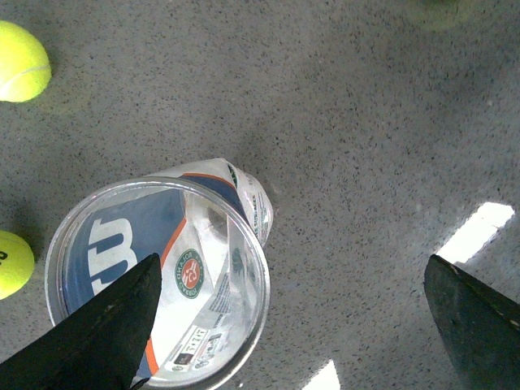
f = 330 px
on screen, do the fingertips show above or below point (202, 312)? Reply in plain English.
In the frame, the fingertips are above point (202, 312).

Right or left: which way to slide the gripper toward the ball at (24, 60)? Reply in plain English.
Left, no doubt.

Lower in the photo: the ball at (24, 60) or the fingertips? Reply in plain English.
In the photo, the fingertips appear lower than the ball at (24, 60).

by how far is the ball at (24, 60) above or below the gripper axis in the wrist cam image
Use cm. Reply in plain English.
3.4 centimeters up.

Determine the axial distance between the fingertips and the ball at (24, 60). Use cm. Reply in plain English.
I'd say 23.1 centimeters.

